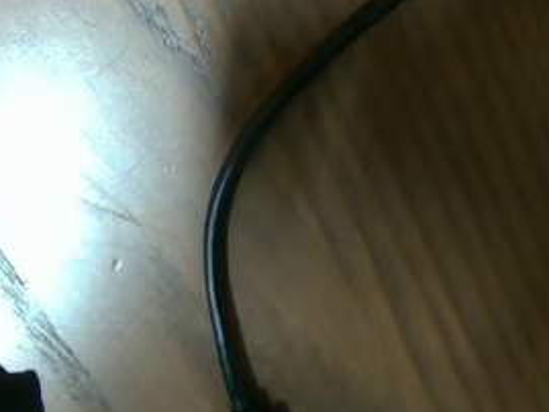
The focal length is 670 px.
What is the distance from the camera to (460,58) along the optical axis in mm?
149

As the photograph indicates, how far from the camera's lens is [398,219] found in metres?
0.16

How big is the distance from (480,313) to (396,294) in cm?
2.4

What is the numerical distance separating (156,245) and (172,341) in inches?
1.05

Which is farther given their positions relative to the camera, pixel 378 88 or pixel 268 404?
pixel 268 404

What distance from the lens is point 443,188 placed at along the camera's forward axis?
0.16 m

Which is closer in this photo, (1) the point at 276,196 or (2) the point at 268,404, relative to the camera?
(1) the point at 276,196

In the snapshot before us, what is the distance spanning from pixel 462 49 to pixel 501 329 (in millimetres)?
76

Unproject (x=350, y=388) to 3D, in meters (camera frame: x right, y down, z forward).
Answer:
(0.021, 0.049, 0.180)

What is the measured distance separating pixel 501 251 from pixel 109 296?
0.325 ft

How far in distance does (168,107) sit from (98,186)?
0.03 metres

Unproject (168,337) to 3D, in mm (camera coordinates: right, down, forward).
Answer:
(-26, 33, 173)

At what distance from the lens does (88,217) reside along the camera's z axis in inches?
6.37

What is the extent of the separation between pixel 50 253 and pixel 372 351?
8.4cm

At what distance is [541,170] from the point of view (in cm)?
15.9

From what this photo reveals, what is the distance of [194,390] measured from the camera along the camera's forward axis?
179 mm

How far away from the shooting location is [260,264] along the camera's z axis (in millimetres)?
167

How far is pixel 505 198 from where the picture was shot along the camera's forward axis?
162 mm

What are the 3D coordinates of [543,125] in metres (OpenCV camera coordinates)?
(0.066, -0.020, 0.155)

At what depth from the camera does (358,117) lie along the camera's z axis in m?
0.15
